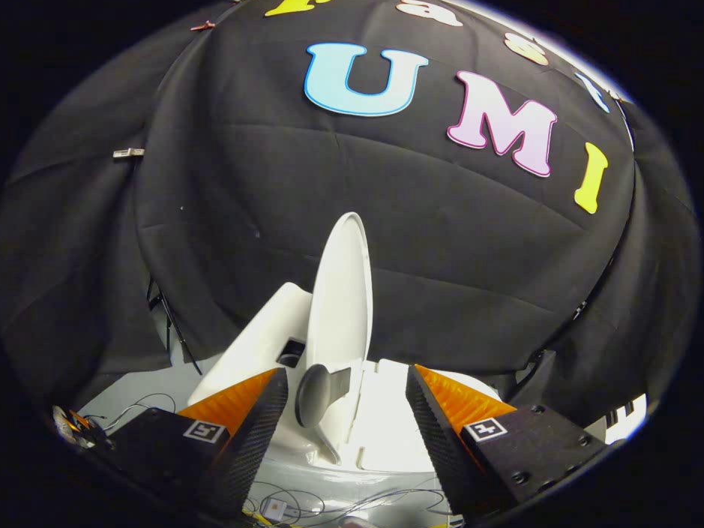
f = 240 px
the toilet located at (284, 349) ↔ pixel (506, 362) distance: 1118 mm
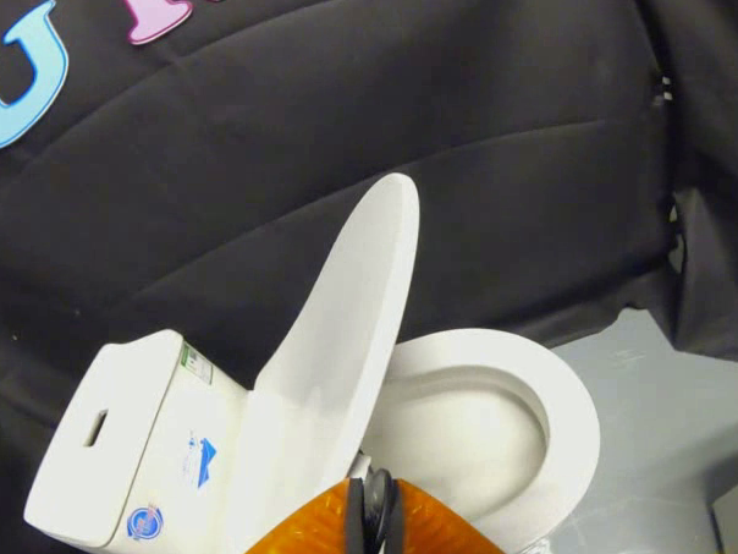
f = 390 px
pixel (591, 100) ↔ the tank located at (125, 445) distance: 1033 mm
